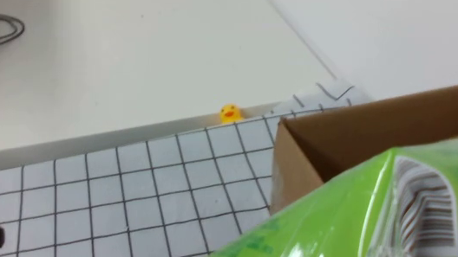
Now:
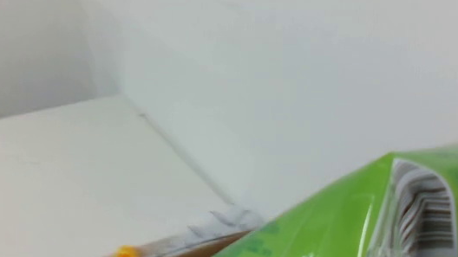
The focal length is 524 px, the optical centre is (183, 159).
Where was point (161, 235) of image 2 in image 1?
[265, 100]
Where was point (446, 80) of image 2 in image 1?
out of view
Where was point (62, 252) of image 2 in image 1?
[171, 104]
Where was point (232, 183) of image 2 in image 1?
[343, 57]
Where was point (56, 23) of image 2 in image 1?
out of view
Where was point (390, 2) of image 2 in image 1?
out of view
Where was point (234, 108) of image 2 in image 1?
out of view
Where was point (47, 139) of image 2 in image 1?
out of view
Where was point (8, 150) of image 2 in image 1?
[117, 1]
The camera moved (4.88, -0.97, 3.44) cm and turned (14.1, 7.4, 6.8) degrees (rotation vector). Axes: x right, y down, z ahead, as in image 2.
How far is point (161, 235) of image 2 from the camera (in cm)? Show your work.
In image 1: (265, 100)
Lens distortion: small
Without the rotation = (265, 100) rotated by (-14.1, -7.4, -6.8) degrees = (197, 224)
Disparity in x = 197 - 161 = 36 px
Pixels from centre = 197 - 183 = 14 px
Depth = (focal length × move right - pixels from centre × move ahead) / disparity = (524 × 4.88 - 14 × 3.44) / 36 = (2557.12 - 48.16) / 36 = 2508.96 / 36 = 69.7 cm
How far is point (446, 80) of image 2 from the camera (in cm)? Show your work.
In image 1: out of view, so can't triangulate
Depth by eye ≈ 37.2 cm
